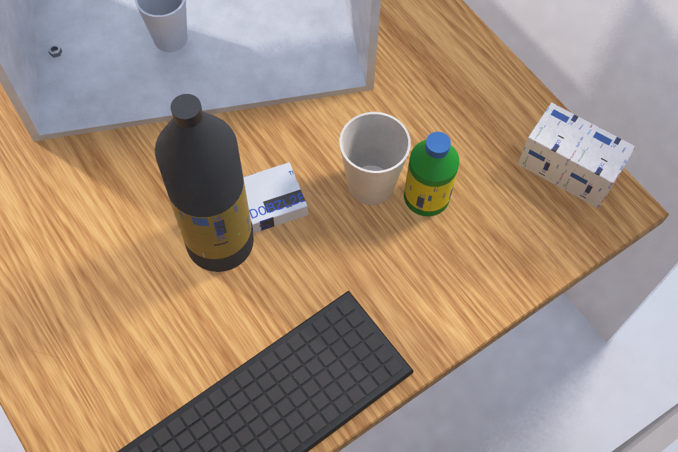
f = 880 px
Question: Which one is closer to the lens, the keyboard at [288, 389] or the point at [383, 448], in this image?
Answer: It's the keyboard at [288, 389].

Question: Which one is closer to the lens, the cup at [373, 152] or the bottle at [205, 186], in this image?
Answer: It's the bottle.

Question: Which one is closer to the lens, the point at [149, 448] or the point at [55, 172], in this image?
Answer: It's the point at [149, 448].

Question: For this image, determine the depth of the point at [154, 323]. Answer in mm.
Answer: Its depth is about 1099 millimeters.

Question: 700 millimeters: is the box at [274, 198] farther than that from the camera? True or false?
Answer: True

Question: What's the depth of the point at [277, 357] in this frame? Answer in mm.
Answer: It's roughly 1067 millimeters from the lens.

